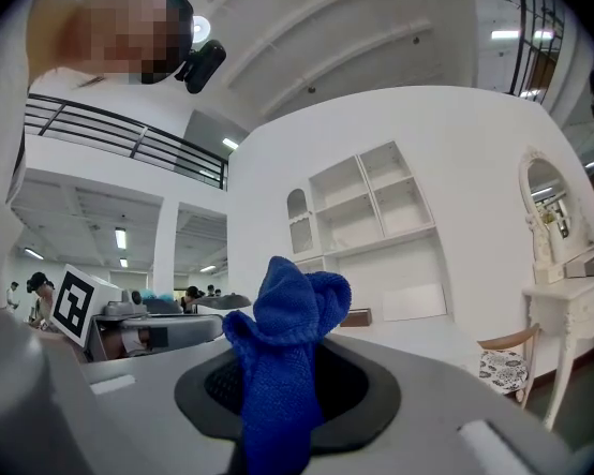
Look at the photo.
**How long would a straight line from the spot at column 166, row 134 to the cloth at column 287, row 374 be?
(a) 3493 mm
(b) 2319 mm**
a

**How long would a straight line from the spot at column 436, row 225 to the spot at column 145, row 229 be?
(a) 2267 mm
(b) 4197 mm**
b

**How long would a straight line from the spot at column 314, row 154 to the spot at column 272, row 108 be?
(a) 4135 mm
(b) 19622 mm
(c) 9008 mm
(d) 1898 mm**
a

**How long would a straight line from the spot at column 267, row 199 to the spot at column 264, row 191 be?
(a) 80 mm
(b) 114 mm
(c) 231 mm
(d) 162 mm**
d

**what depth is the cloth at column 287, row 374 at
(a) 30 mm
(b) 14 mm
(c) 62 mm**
c

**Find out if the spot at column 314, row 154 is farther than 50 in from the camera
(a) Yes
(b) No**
a

